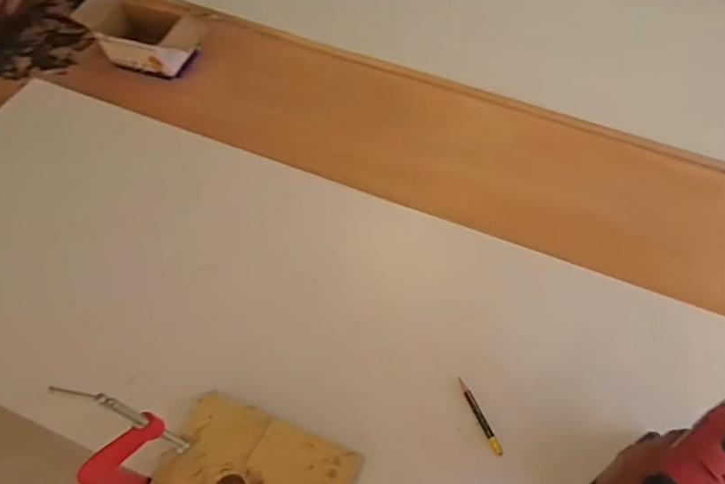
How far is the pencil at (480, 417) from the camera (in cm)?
66.7
